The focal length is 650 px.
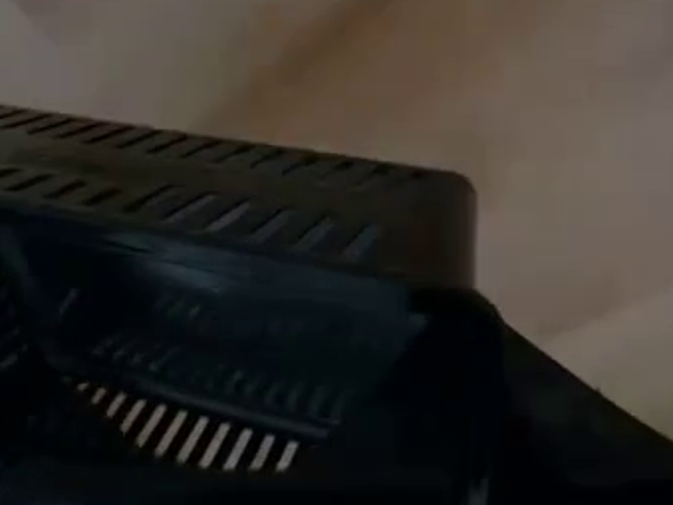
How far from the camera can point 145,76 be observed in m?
0.232

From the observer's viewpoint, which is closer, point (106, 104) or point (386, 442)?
point (386, 442)

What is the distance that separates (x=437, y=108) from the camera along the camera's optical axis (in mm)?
204

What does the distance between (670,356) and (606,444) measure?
0.186 meters

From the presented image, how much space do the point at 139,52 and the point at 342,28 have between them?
0.244ft

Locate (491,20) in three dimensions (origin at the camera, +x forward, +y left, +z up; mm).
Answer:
(185, -46, 69)

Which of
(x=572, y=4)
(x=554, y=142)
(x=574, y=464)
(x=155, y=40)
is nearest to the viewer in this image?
(x=574, y=464)

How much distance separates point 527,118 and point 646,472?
0.515 feet

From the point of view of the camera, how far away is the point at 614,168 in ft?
0.637

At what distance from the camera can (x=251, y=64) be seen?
217mm

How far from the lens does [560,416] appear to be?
0.068 meters

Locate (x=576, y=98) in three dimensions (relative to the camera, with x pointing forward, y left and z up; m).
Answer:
(0.187, -0.073, 0.047)

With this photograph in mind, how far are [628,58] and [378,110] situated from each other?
0.079m

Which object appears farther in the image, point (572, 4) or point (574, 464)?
point (572, 4)

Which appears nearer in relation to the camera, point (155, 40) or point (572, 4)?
point (572, 4)

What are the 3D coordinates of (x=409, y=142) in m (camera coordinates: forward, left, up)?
(0.213, -0.025, 0.037)

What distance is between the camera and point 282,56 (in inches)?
8.36

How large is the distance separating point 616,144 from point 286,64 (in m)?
0.109

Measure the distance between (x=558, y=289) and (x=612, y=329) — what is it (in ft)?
0.083

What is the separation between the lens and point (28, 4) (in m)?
0.233

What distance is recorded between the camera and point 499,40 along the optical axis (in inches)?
7.35

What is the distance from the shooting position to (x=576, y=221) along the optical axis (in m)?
0.207

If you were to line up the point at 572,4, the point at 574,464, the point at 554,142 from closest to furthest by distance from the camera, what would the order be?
the point at 574,464 → the point at 572,4 → the point at 554,142
